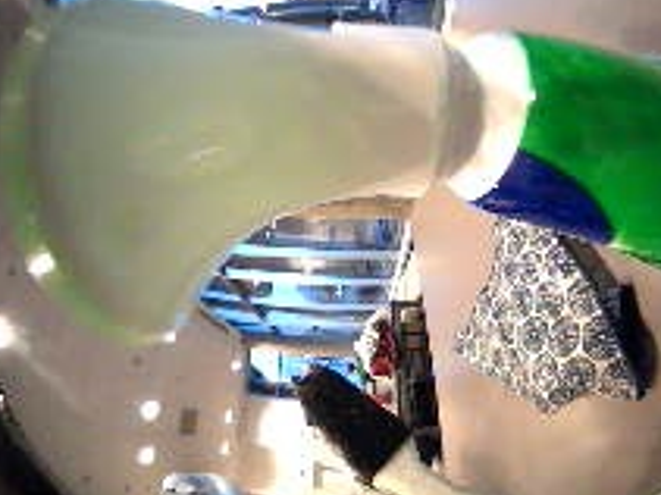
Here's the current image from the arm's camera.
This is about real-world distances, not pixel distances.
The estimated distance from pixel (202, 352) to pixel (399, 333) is 183.1 inches.
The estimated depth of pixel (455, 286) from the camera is 20.5 inches.
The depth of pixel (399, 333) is 62.7 inches.
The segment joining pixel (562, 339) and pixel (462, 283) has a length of 13.8 inches.
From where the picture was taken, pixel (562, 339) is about 5.8 inches away.
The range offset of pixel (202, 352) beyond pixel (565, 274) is 175.2 inches.
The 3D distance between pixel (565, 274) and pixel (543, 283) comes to 1.2 inches.
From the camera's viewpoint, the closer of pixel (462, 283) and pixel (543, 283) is pixel (543, 283).
